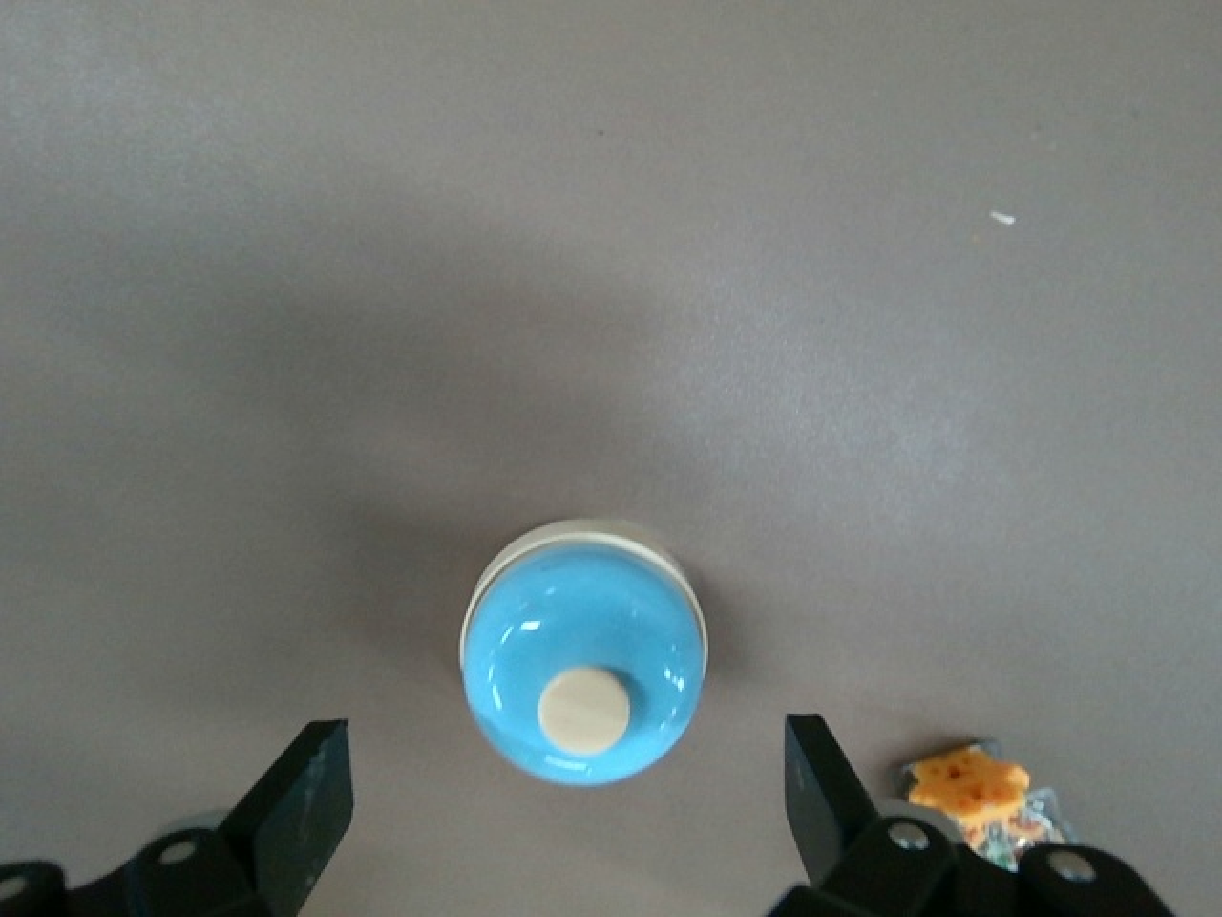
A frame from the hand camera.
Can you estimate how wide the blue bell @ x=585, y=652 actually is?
I'd say 6 centimetres.

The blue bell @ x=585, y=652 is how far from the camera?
It's about 16 centimetres away.

